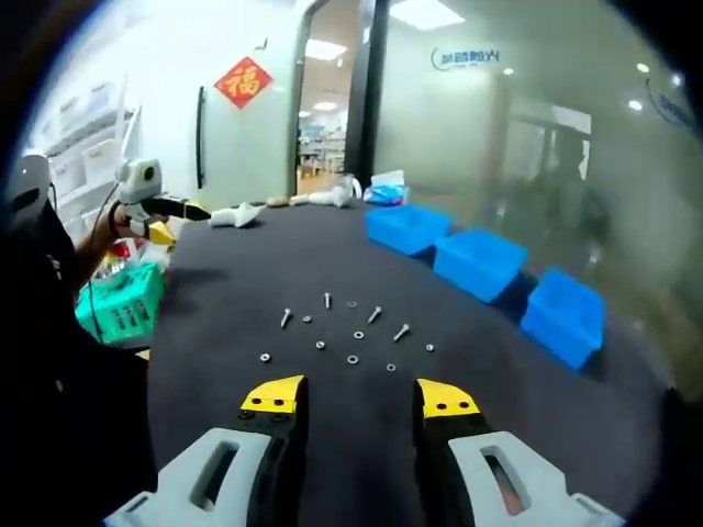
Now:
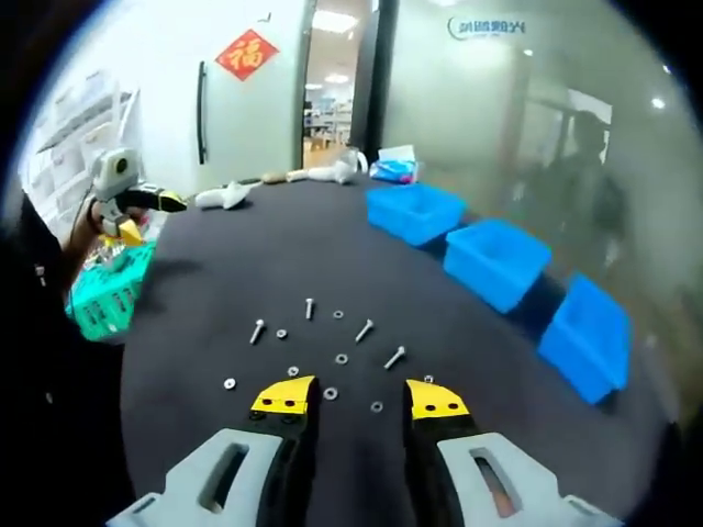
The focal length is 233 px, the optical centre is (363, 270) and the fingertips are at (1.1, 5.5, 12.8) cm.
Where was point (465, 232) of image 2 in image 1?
[451, 239]
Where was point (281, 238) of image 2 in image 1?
[293, 251]
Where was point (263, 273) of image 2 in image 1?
[282, 278]
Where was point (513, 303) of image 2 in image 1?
[495, 294]
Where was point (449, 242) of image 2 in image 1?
[438, 247]
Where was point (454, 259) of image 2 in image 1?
[442, 262]
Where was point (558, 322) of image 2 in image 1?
[535, 303]
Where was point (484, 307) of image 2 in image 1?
[471, 300]
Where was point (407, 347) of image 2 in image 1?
[410, 325]
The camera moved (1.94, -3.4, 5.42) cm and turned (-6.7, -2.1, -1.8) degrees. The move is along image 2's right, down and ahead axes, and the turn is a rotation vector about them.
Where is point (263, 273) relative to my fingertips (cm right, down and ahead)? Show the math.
Same point in image 1: (282, 278)
Lens distortion: too large to triangulate
Depth by eye ≈ 26.6 cm
Right of the camera ≈ -12.2 cm
Down from the camera ≈ 0.4 cm
From the fingertips = (right, down, depth) - fingertips = (-12.2, 0.4, 26.6) - (1.1, 5.5, 12.8) = (-13.3, -5.1, 13.8) cm
Between the fingers? no
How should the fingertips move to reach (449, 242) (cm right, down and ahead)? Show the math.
Same point in image 1: (438, 247)
Lens distortion: too large to triangulate
Depth by eye ≈ 27.5 cm
Right of the camera ≈ 10.8 cm
Down from the camera ≈ -3.6 cm
From the fingertips = (right, down, depth) - fingertips = (10.8, -3.6, 27.5) - (1.1, 5.5, 12.8) = (9.7, -9.1, 14.7) cm
Between the fingers? no
